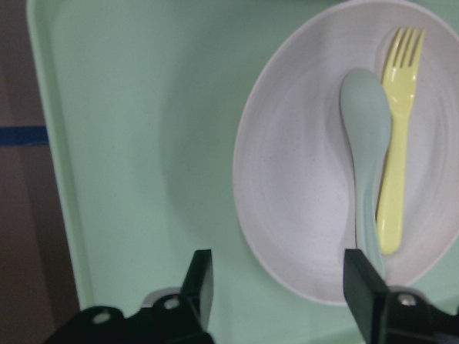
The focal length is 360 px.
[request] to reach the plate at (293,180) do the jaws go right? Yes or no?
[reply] yes
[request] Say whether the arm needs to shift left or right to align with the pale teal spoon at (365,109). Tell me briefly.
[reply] right
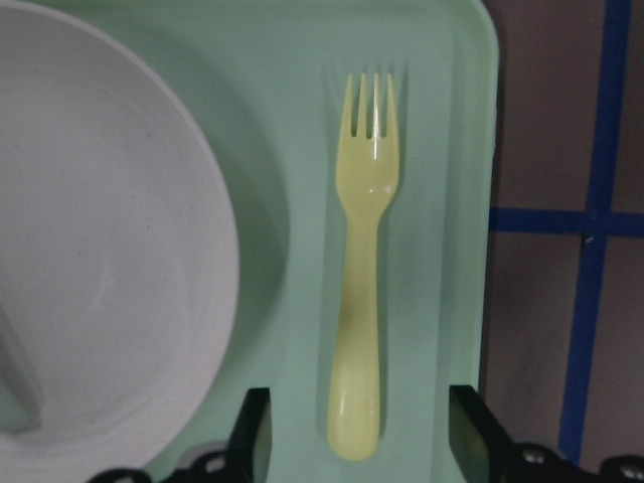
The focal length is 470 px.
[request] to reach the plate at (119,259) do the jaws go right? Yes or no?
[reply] no
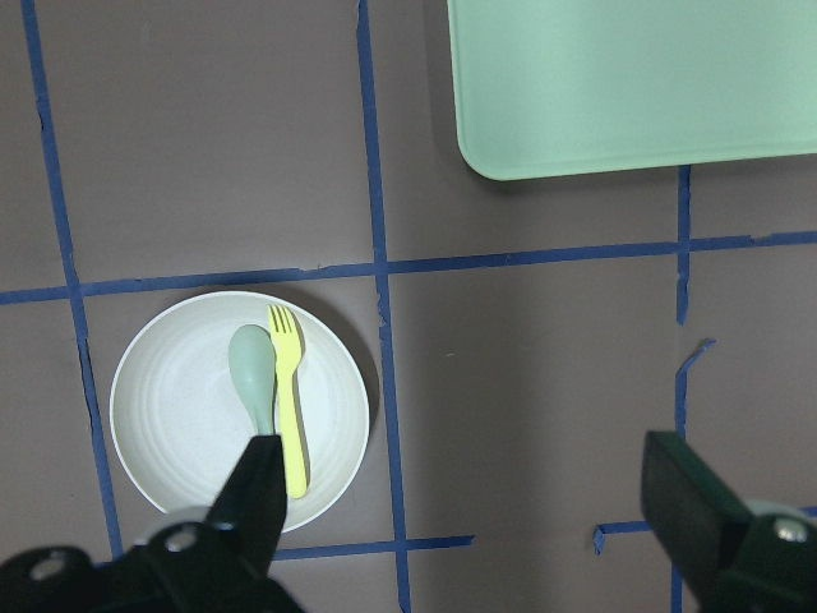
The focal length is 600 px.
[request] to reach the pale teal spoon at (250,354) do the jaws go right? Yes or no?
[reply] no
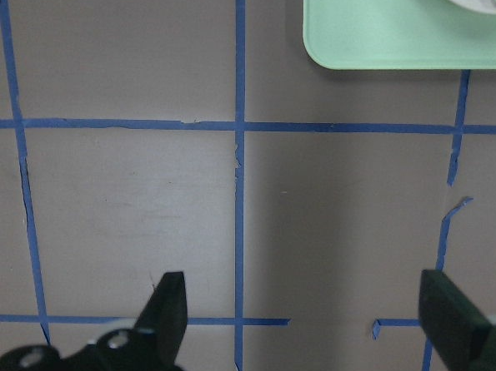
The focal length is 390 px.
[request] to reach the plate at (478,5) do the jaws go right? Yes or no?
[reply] yes
